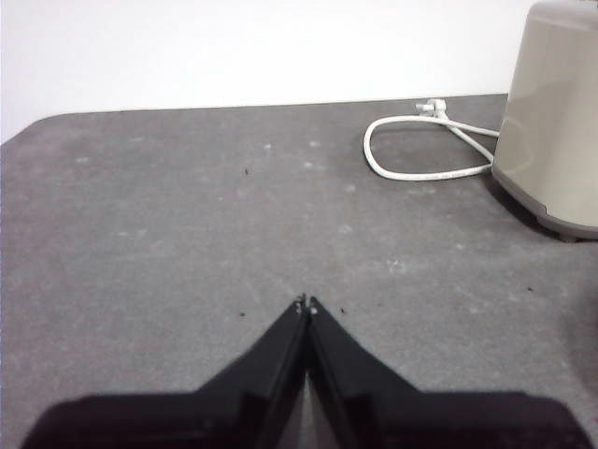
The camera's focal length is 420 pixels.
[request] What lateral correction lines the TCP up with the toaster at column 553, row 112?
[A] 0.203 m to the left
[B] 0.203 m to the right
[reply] [B]
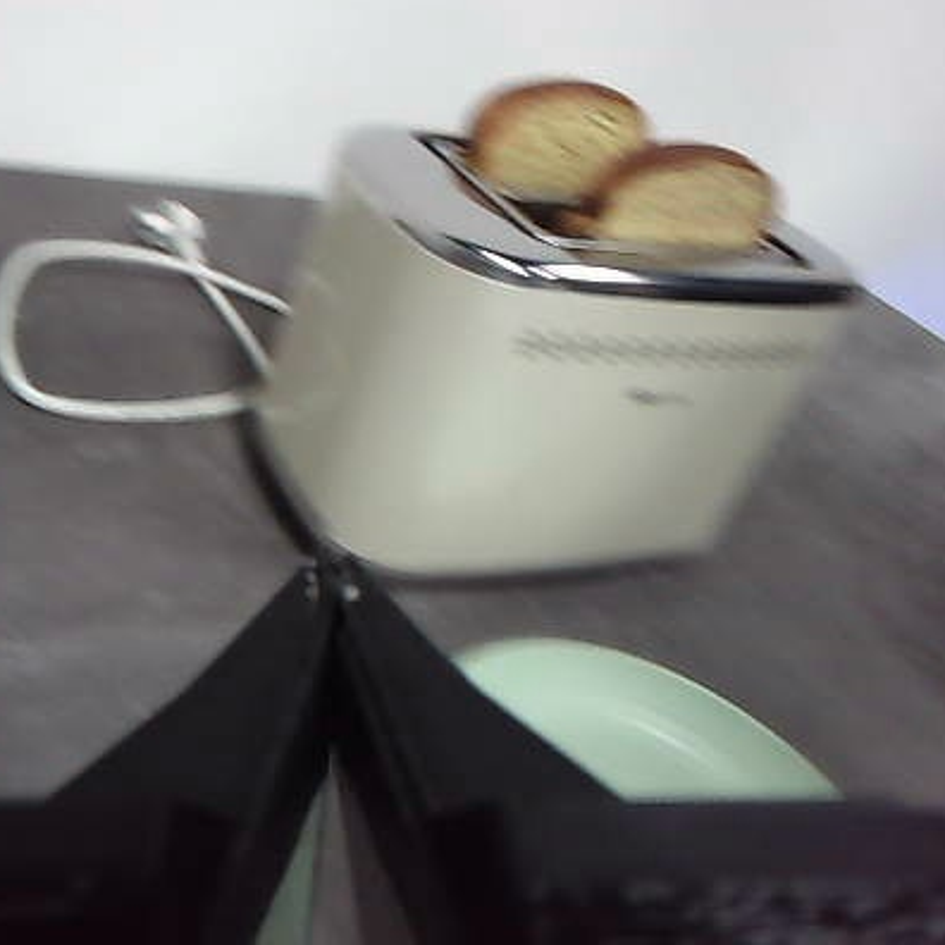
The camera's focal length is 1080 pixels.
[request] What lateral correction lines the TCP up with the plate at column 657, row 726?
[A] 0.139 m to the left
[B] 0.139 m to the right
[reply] [B]
